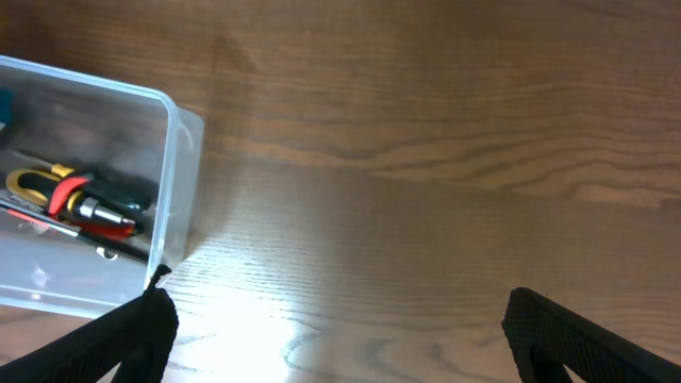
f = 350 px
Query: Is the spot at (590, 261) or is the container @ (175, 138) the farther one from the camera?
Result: spot at (590, 261)
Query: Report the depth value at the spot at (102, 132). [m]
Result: 0.350
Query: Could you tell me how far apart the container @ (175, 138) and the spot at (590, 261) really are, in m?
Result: 0.439
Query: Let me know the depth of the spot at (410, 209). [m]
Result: 0.369
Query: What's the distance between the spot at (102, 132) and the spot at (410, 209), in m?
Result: 0.328
